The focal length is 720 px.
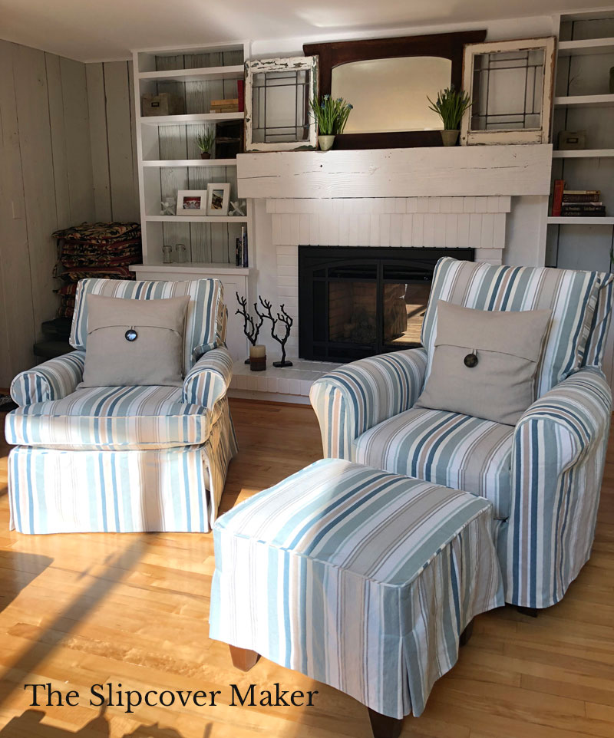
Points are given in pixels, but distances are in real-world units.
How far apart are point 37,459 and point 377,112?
2.93 metres

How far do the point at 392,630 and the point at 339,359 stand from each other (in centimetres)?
313

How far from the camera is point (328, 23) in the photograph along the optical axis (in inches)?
158

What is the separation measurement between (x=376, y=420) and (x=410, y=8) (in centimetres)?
240

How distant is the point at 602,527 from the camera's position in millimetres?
2699

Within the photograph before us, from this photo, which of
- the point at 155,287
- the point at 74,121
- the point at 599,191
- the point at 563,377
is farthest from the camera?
the point at 74,121

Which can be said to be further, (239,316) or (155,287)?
(239,316)

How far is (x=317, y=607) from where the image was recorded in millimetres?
1677

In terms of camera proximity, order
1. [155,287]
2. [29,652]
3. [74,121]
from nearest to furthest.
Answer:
[29,652]
[155,287]
[74,121]

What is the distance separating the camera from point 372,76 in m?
4.35

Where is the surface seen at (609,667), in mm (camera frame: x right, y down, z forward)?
(799, 789, 1900)

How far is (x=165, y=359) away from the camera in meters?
2.87

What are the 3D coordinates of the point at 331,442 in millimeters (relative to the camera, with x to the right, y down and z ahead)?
(84, 248, 2434)

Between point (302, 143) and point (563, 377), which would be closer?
point (563, 377)

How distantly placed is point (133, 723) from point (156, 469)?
1.03 metres

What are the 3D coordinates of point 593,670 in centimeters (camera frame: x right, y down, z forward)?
(75, 79, 189)

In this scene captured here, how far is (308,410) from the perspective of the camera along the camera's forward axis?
4.22m

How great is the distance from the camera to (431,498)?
6.29ft

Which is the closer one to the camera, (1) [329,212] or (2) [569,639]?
(2) [569,639]

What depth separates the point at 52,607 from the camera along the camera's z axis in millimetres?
2205

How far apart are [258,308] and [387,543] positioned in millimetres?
3231

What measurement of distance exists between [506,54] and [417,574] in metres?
3.37

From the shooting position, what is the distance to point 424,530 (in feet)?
5.72
